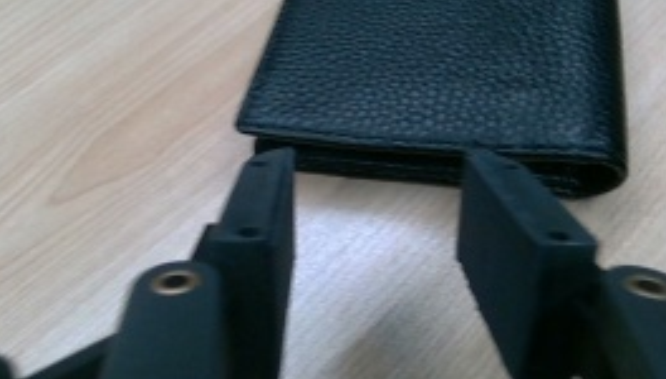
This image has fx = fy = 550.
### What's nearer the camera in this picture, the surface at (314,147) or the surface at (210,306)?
surface at (210,306)

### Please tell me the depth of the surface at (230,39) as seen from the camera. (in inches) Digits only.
7.4

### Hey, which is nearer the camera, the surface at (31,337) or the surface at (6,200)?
surface at (31,337)

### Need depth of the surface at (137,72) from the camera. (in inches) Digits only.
7.4

